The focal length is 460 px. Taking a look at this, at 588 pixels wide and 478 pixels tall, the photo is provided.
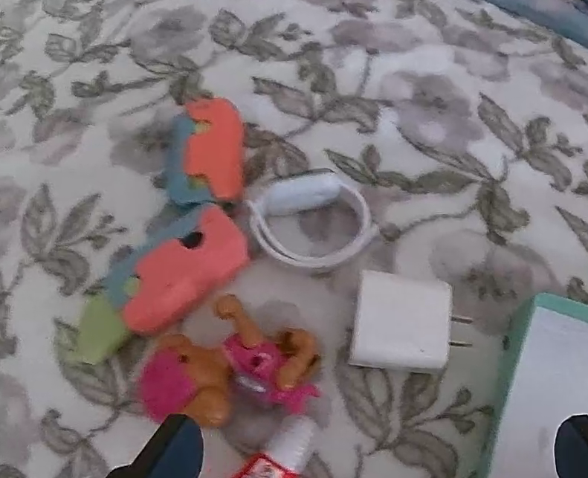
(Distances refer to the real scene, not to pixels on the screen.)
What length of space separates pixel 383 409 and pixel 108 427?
13.4 centimetres

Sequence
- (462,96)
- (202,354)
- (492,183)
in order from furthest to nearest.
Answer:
(462,96) → (492,183) → (202,354)

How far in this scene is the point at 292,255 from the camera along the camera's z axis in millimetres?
214

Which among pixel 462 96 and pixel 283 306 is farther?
pixel 462 96

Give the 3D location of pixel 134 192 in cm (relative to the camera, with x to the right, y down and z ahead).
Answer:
(-9.3, -2.8, 25.4)

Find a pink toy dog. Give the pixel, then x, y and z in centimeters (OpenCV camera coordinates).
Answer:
(221, 370), at (-3.1, 5.3, 18.2)

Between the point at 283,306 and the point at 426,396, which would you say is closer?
the point at 426,396

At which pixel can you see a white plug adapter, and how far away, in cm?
[401,325], 18.9 cm

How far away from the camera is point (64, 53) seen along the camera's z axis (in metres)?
0.321

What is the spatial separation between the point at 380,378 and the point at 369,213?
8.0 cm

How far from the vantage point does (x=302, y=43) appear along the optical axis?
309mm

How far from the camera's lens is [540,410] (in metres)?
0.189

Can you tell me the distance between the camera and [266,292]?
225mm

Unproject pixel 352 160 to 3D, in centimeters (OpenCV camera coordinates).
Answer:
(3.3, -4.6, 25.9)

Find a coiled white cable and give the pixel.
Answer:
(315, 221)

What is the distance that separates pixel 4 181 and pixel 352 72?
24.6 centimetres

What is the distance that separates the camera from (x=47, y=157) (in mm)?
269

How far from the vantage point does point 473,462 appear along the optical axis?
0.183 meters

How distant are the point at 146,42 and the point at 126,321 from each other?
0.224 meters

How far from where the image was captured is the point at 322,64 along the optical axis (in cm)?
29.6
